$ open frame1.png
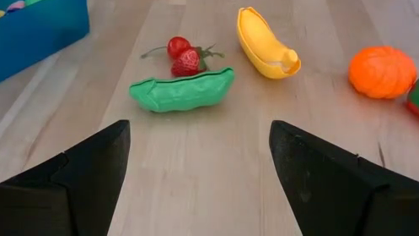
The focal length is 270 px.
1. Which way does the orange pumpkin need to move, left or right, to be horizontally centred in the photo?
left
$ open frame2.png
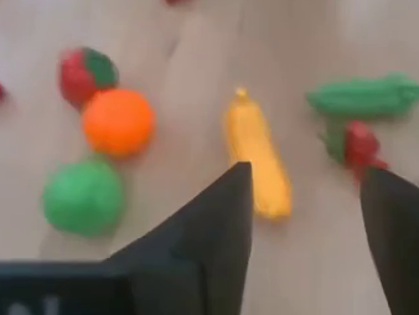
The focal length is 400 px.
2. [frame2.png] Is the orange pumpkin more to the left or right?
left
